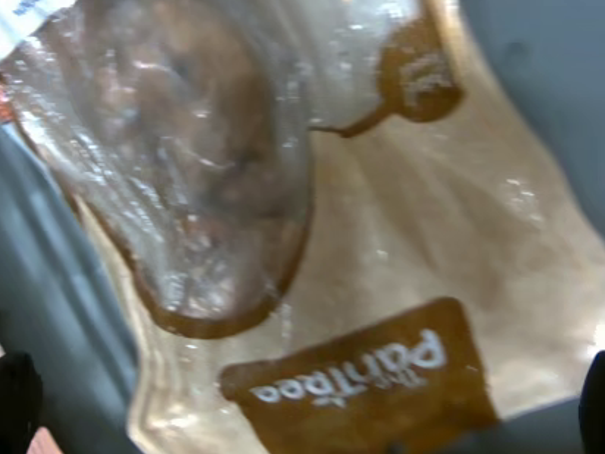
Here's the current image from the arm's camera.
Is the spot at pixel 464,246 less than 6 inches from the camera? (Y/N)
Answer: Y
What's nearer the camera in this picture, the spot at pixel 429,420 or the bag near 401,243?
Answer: the bag near 401,243
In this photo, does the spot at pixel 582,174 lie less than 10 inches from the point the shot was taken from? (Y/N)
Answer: Y
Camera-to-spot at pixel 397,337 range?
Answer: 4.8 inches
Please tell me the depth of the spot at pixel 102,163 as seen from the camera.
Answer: 5.2 inches
